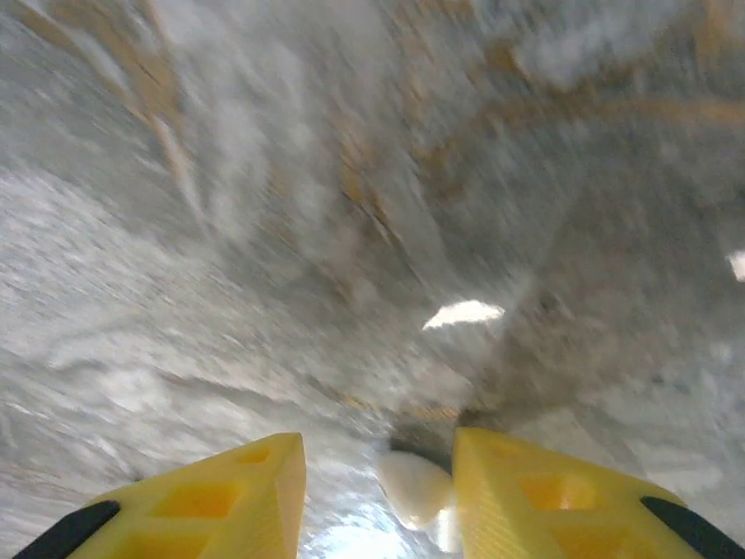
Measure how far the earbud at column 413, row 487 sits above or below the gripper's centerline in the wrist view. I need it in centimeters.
Offset is 0.8 centimeters down.
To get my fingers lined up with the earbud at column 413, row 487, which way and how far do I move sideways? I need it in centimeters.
From here, 0.7 centimeters to the right.
